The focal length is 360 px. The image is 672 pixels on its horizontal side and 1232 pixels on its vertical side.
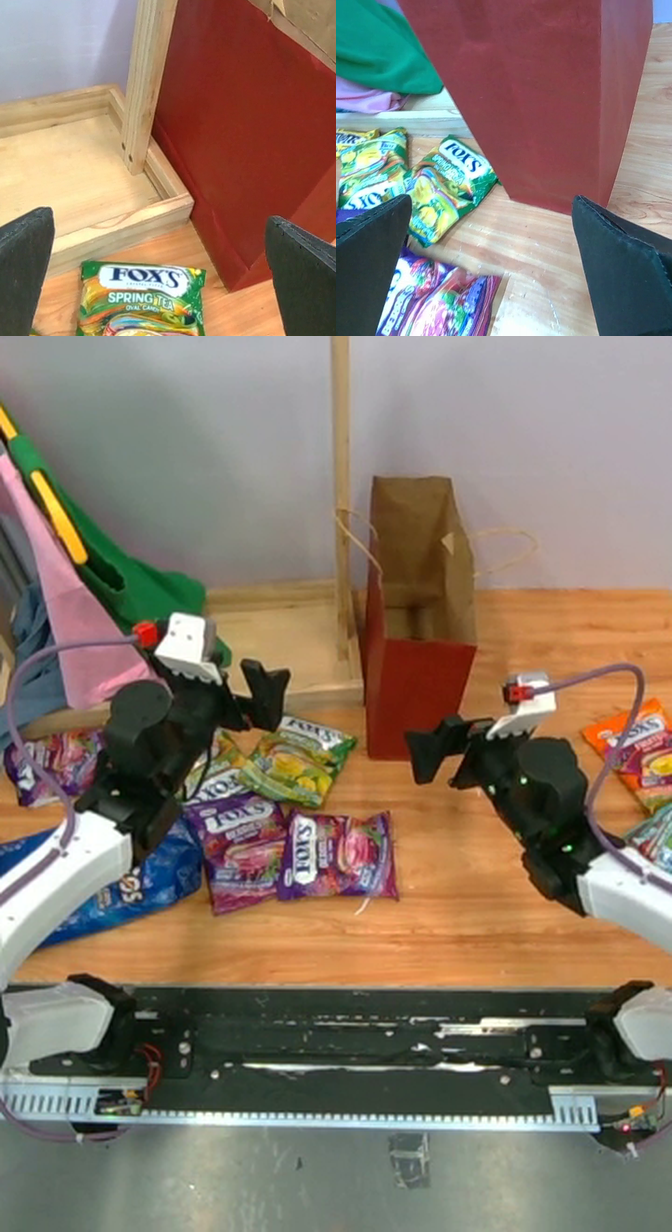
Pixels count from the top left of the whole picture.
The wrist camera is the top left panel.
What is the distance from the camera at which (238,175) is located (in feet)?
1.156

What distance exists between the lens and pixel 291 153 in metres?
0.283

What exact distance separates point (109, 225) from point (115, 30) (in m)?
0.288

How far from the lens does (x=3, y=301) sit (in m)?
0.101

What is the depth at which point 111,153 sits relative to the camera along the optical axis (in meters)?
0.516

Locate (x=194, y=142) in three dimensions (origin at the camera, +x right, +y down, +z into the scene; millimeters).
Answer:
(30, -29, 416)

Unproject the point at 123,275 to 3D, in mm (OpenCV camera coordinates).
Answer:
(-47, 113, 380)

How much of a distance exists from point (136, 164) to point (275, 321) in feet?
0.834

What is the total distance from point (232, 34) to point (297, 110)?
0.096 metres

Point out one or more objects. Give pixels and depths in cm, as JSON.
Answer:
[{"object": "yellow-green packet", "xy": [140, 320], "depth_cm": 34.6}, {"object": "bag", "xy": [275, 125], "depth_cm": 29.3}]

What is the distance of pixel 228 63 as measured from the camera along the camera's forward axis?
329 mm

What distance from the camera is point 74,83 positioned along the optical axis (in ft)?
1.801

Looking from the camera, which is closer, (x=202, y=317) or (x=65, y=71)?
(x=202, y=317)

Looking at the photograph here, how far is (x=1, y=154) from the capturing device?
480 mm

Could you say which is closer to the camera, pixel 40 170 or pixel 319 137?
pixel 319 137

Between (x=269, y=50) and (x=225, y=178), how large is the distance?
5.46 inches

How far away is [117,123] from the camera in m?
0.543

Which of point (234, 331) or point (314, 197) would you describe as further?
point (234, 331)
